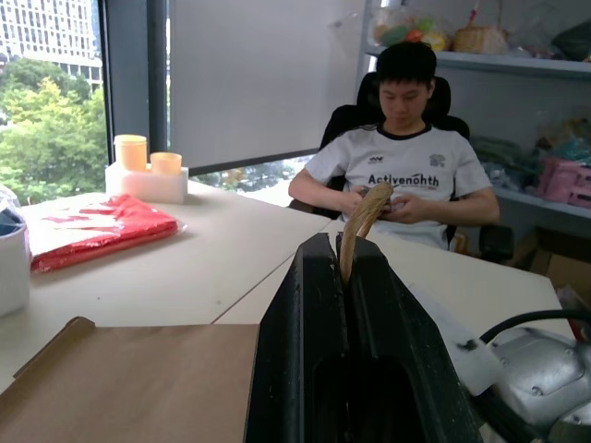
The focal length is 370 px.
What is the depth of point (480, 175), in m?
1.03
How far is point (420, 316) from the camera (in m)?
0.07
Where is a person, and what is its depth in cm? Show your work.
Position in the image: (406, 166)
Endpoints: (364, 125), (498, 220)
Apparent size = sqrt((498 - 364)^2 + (220 - 125)^2) = 164 px
Physical size: about 46.8 cm
Depth = focal length * physical size / apparent size = 370 * 46.8 / 164 = 105.6 cm
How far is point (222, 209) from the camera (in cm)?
75.8
